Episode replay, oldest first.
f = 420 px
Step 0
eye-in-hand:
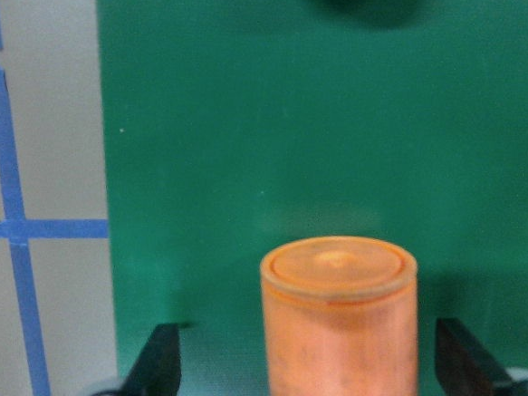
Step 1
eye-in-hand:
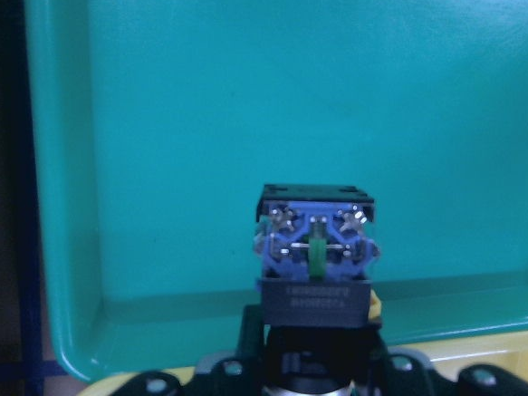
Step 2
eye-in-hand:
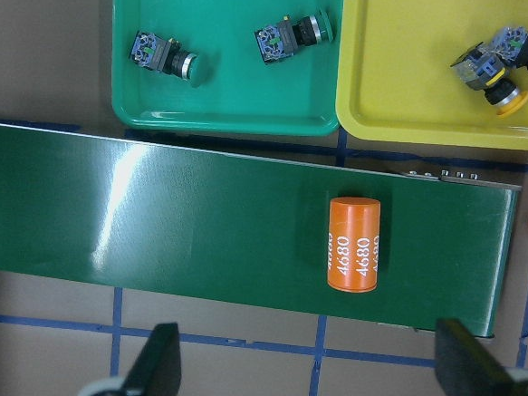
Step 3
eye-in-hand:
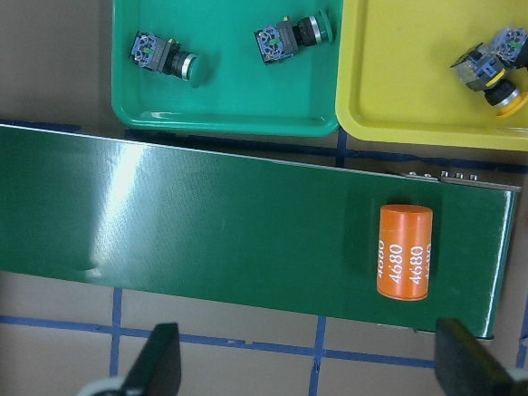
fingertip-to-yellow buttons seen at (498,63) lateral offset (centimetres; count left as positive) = -22
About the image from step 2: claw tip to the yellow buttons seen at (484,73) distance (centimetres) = 37
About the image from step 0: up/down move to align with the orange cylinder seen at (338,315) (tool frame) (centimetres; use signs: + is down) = -2
